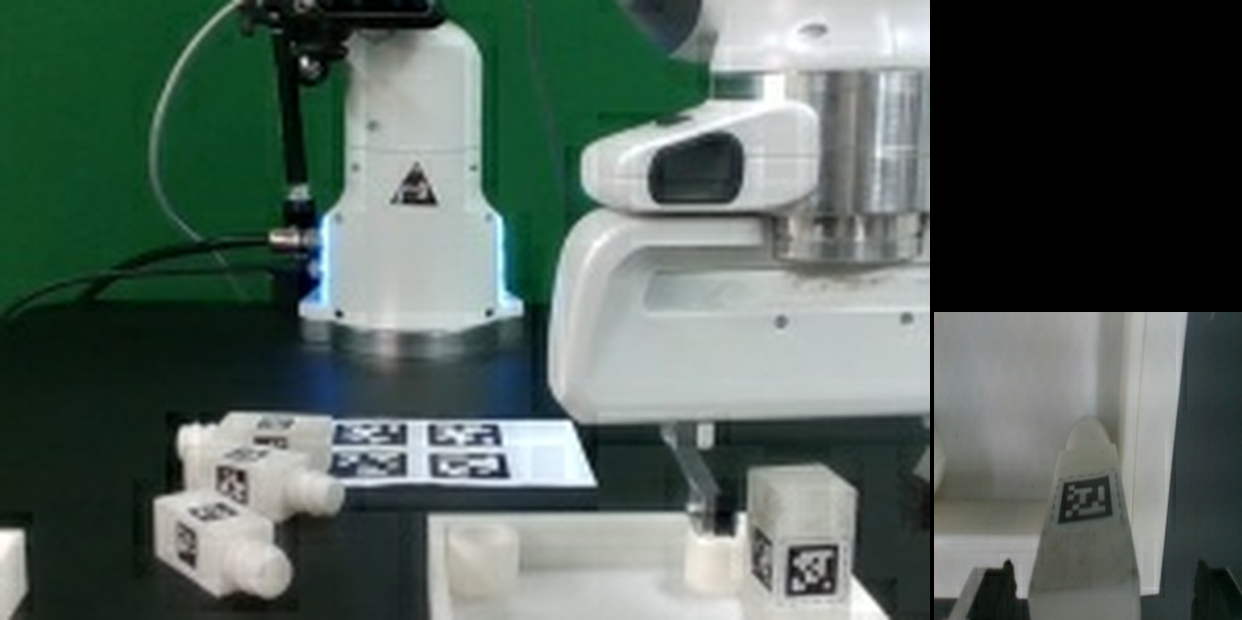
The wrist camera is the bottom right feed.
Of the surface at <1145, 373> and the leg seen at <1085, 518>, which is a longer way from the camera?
surface at <1145, 373>

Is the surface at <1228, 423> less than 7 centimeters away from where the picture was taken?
No.

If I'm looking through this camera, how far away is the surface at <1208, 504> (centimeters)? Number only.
16.3

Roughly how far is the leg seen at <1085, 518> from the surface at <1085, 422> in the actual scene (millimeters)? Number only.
63

